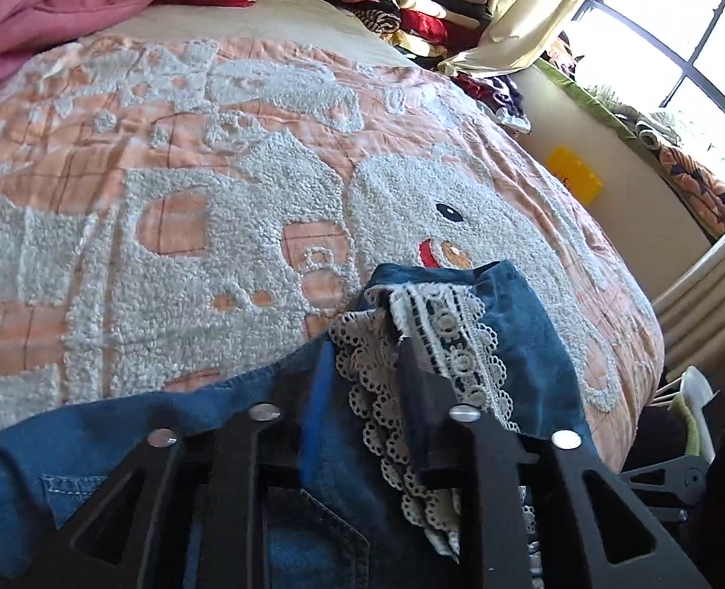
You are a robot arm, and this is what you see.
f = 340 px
Q: Would you say pixel (567, 222) is behind pixel (374, 72), depth-wise, from the camera's view? Yes or no?
A: no
Q: Could you estimate how much farther pixel (372, 89) is from the camera than pixel (104, 181)?
A: Relative to pixel (104, 181), pixel (372, 89) is further back by 0.267 metres.
Q: From the camera's point of view, how much farther is pixel (208, 66) than pixel (385, 439)?
A: In this image, pixel (208, 66) is behind pixel (385, 439) by roughly 0.180 metres.
Q: Looking at this photo, what's the depth of pixel (436, 467)?
A: Pixel (436, 467) has a depth from the camera of 0.067 metres.
Q: Based on this photo, what's the distance between pixel (385, 439) and pixel (104, 181)?
A: Pixel (385, 439) and pixel (104, 181) are 0.227 metres apart.
